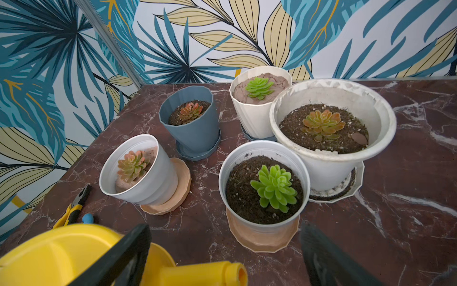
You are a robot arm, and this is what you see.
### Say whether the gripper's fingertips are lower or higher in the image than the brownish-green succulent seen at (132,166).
Lower

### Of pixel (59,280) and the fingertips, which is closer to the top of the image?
The fingertips

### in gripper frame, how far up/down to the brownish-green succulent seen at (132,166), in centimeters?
Down 9.5 centimeters

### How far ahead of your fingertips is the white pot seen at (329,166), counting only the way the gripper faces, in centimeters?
12.6 centimeters

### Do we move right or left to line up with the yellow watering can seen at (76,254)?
Left

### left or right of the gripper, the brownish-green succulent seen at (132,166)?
Left

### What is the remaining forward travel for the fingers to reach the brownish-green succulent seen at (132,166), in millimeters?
198 millimeters

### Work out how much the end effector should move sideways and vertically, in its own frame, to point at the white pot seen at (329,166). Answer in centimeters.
Right 14.6 centimeters; down 4.3 centimeters

